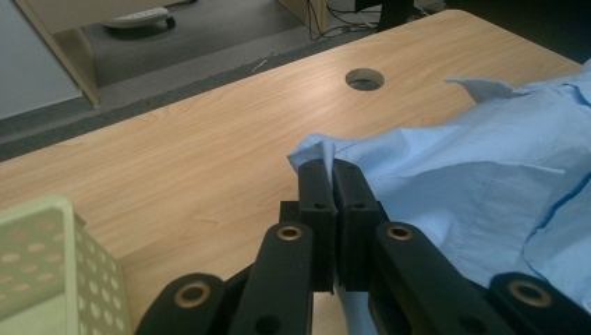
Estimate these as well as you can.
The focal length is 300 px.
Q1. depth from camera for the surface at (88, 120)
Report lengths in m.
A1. 1.262 m

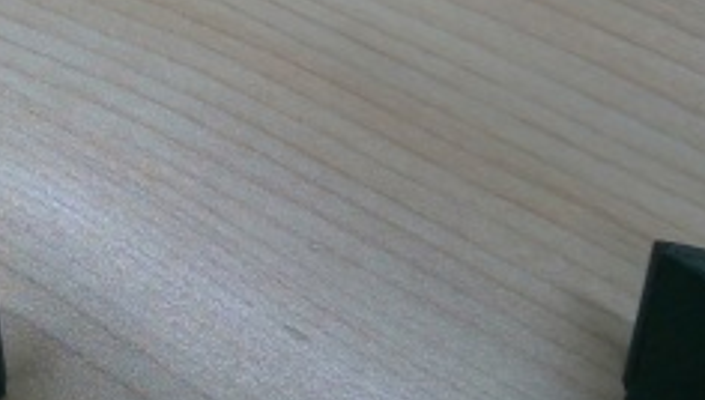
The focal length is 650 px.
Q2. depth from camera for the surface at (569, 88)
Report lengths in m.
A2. 0.128 m

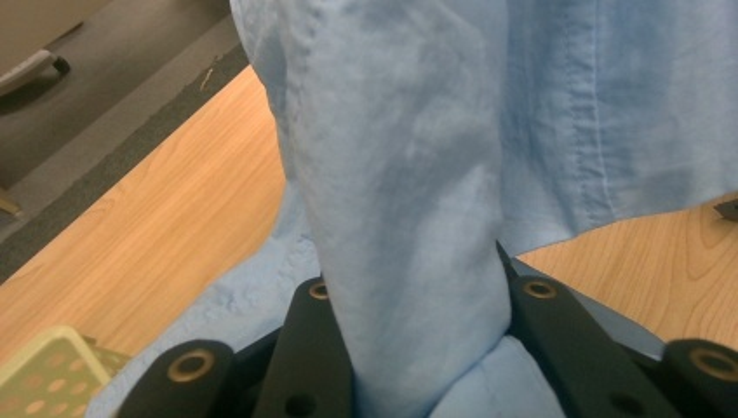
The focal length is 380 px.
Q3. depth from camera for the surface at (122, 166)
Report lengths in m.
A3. 1.242 m

